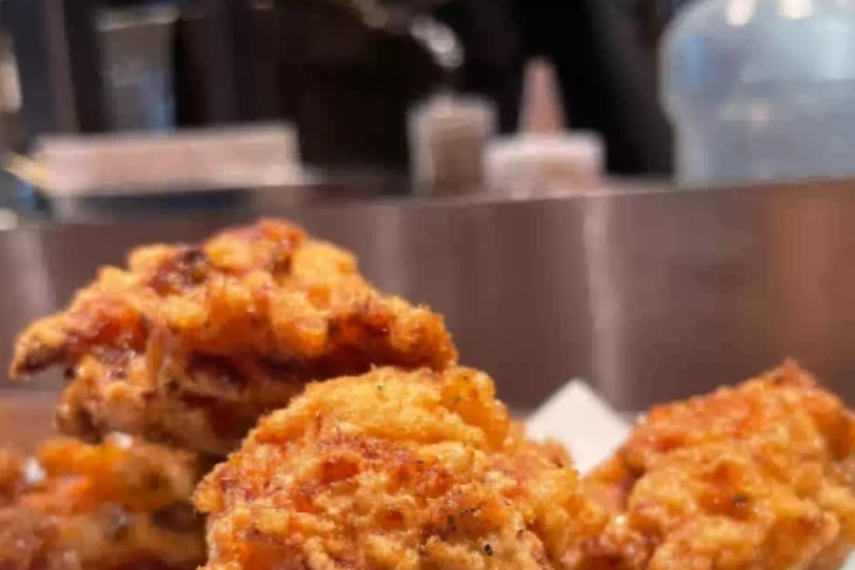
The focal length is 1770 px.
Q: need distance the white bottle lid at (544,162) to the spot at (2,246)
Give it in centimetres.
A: Around 22.2 cm.
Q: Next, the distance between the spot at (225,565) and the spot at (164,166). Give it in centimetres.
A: ~46.5 cm
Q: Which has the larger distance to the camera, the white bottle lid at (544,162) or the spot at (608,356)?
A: I think the white bottle lid at (544,162).
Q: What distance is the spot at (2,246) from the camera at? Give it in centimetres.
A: Approximately 67.0 cm.
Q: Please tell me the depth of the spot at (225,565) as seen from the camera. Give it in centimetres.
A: It's about 23.9 cm away.
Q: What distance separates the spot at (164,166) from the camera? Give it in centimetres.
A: Roughly 67.6 cm.
